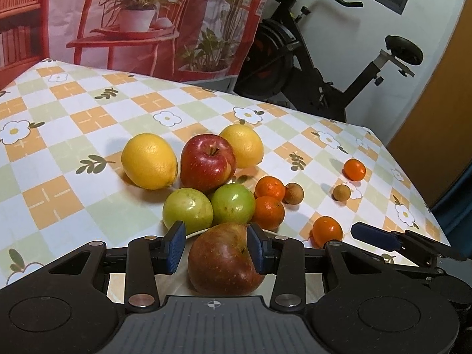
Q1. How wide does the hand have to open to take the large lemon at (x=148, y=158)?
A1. roughly 5.6 centimetres

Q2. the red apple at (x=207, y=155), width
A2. roughly 5.7 centimetres

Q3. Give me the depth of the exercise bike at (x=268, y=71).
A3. roughly 133.6 centimetres

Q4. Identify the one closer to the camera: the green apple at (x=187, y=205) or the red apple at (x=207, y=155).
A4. the green apple

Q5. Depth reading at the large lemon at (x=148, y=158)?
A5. roughly 23.9 centimetres

